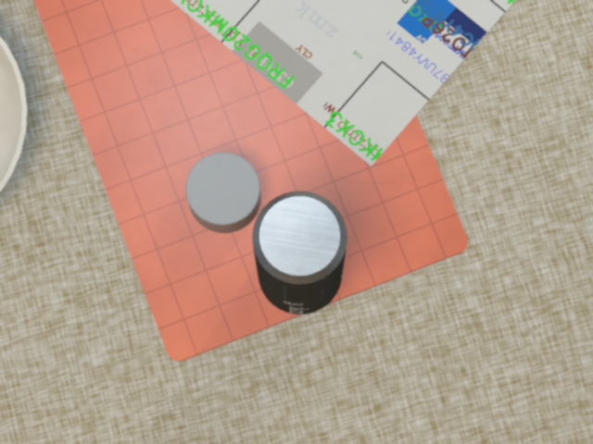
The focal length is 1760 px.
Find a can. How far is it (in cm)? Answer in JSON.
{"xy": [299, 252], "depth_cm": 97.8}
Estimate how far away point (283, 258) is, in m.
0.978
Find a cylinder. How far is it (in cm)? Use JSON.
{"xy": [223, 192], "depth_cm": 109.2}
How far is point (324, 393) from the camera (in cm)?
110.0
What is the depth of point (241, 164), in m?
1.095
